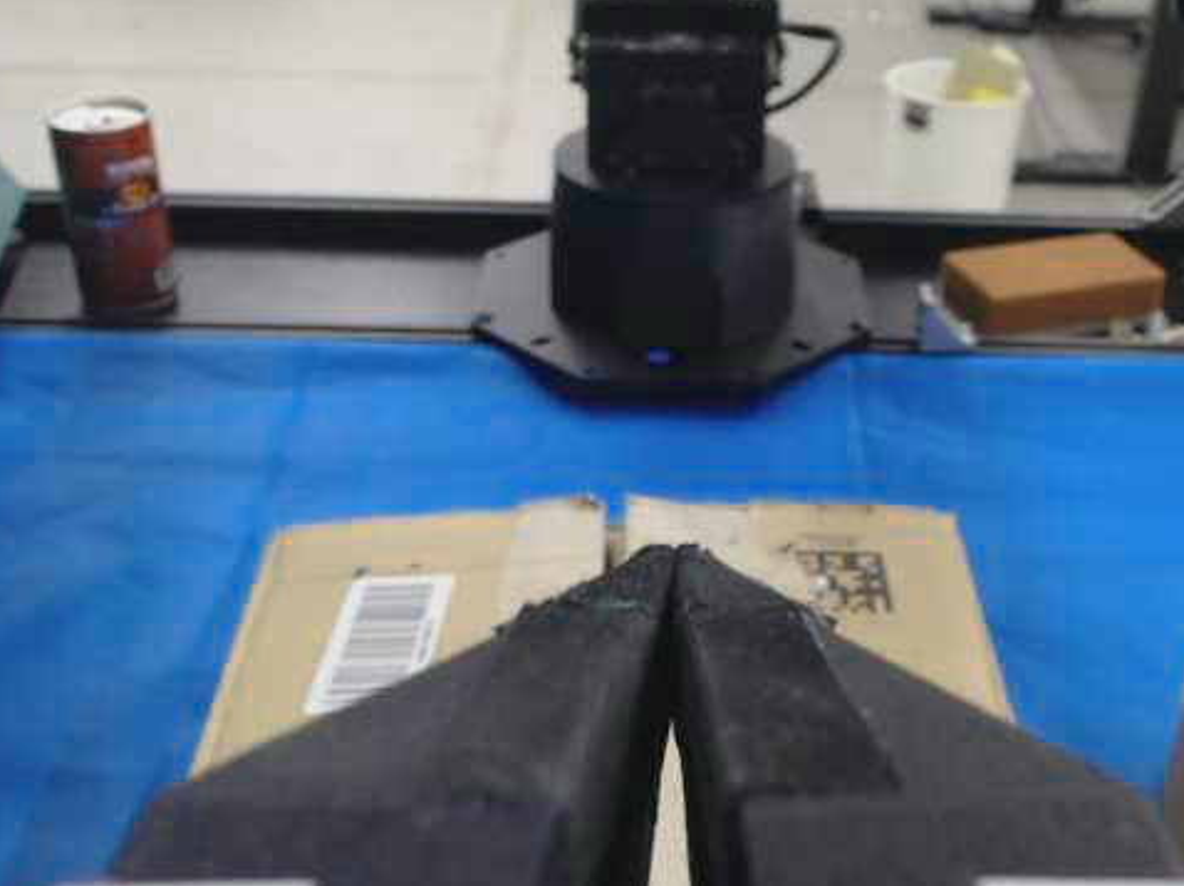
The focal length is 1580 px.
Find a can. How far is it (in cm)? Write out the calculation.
Pixel: (115, 196)
Endpoints: (96, 101), (134, 323)
Size in pixels = √((134 − 96)² + (323 − 101)²) = 225 px
True size ≈ 12.2 cm
Depth = focal length × true size / size in pixels = 1580 × 12.2 / 225 = 85.7 cm
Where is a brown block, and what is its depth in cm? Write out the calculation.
Pixel: (1088, 280)
Endpoints: (946, 296), (1162, 273)
Size in pixels = √((1162 − 946)² + (296 − 273)²) = 217 px
True size ≈ 11.9 cm
Depth = focal length × true size / size in pixels = 1580 × 11.9 / 217 = 86.6 cm
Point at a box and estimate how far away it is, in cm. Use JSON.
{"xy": [367, 619], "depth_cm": 44.6}
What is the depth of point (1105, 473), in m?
0.730
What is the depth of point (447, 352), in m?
0.822
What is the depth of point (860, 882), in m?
0.070
